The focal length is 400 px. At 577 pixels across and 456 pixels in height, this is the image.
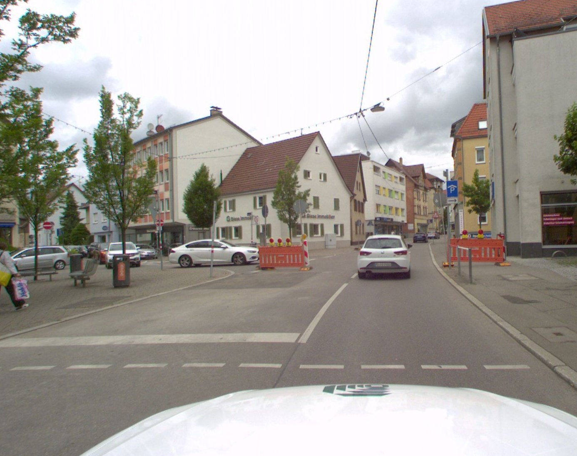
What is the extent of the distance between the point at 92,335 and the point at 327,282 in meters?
6.86

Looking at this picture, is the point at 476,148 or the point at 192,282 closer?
the point at 192,282

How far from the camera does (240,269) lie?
19.4 metres

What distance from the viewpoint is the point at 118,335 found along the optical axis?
6.82m

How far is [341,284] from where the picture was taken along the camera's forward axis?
460 inches

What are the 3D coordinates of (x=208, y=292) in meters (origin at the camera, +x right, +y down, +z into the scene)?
(-2.10, 1.76, 11.65)

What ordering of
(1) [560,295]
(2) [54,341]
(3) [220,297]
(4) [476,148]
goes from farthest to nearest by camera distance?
(4) [476,148], (3) [220,297], (1) [560,295], (2) [54,341]

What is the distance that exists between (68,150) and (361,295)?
905cm

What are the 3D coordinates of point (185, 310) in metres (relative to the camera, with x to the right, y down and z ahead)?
(-2.01, 1.67, 8.67)

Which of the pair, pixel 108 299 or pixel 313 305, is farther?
pixel 108 299

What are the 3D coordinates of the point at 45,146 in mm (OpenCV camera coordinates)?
(-6794, -2294, 12838)

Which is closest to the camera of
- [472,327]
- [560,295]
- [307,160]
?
[472,327]

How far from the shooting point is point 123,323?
7846mm

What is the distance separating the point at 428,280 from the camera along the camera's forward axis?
11.8 metres

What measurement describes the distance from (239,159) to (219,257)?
2403cm

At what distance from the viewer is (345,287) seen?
35.5ft

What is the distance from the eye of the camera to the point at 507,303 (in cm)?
723

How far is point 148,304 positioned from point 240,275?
20.7 feet

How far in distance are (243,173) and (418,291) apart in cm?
3290

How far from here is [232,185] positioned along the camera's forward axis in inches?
1598

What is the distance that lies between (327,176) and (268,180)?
5929 mm

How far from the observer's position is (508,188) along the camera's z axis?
1919 centimetres

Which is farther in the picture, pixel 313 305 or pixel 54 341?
pixel 313 305
